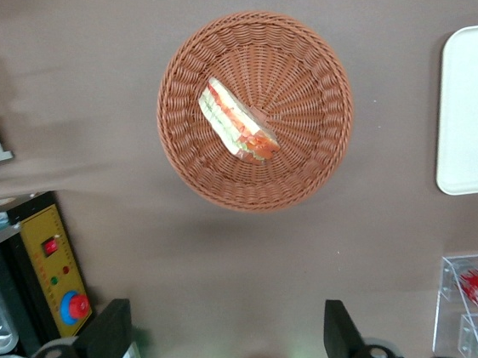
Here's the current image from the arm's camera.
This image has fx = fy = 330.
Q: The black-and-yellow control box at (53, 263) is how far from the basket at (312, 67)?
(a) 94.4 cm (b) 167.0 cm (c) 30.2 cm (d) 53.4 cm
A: d
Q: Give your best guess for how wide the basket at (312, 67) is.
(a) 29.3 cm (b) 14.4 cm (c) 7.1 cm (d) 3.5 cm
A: a
